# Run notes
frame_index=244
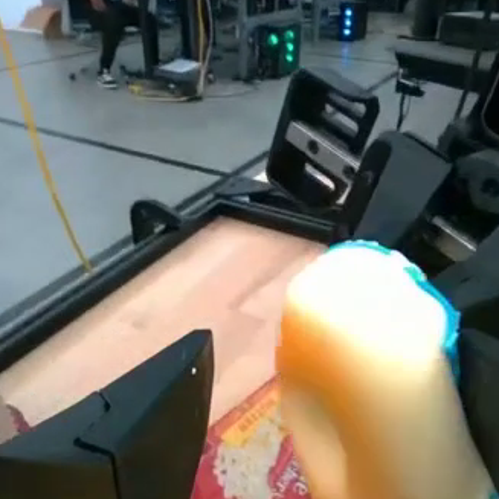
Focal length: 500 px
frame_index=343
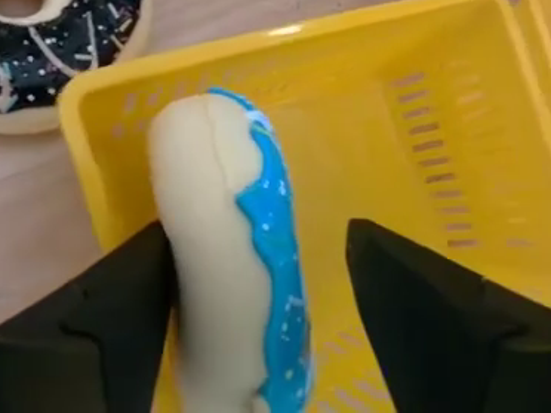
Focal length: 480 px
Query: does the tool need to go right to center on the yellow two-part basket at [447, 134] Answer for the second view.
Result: yes
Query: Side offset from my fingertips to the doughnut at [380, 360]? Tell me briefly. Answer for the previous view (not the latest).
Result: About 9 mm right, I think.
